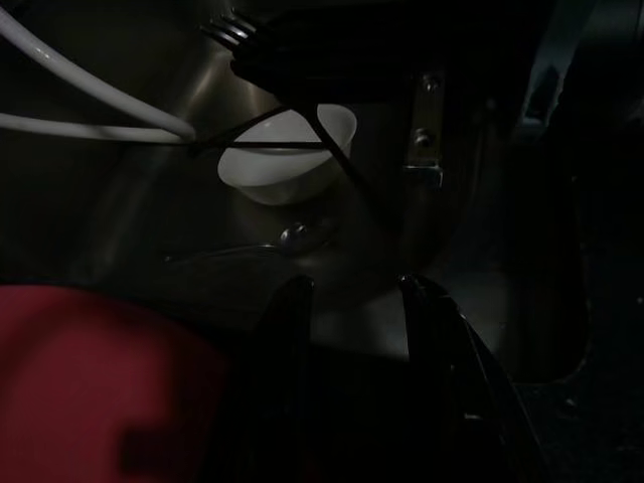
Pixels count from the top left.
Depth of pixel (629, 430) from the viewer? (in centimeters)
Around 10 cm.
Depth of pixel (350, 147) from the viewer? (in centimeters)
Around 39 cm.
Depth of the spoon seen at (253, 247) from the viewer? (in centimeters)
Around 36 cm.
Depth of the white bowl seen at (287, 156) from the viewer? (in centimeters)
Around 42 cm.
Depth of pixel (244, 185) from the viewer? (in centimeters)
Around 39 cm.
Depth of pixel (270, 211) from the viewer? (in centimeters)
Around 39 cm.
